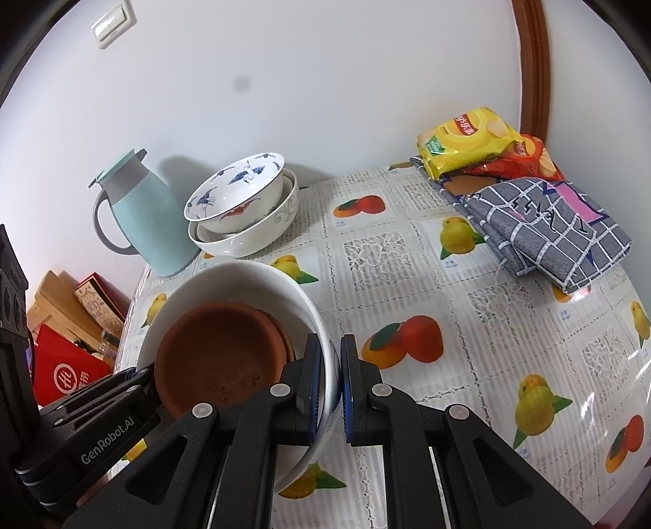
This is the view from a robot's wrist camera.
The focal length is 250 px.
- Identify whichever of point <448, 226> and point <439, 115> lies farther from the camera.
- Point <439, 115>
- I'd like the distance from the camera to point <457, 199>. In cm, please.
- 34.2 centimetres
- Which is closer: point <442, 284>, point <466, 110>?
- Point <442, 284>
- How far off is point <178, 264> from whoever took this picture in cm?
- 40.5 centimetres
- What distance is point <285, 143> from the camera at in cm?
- 41.7 centimetres
